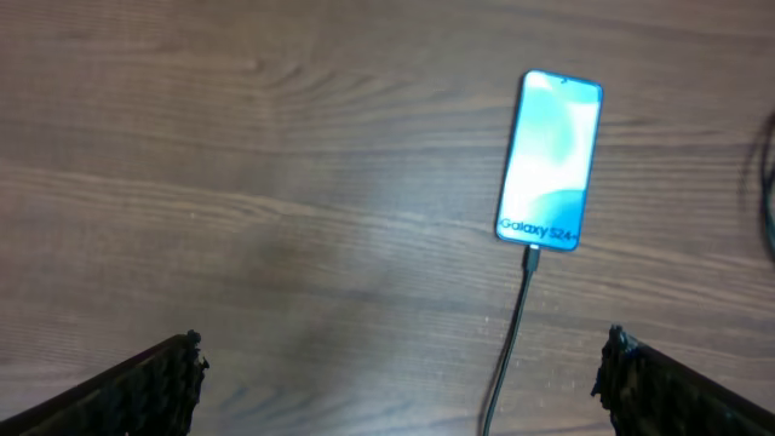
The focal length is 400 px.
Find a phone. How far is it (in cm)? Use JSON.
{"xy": [561, 101], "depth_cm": 35.7}
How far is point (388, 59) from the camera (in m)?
0.36
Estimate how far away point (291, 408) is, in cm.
33.5
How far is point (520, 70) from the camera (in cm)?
36.6
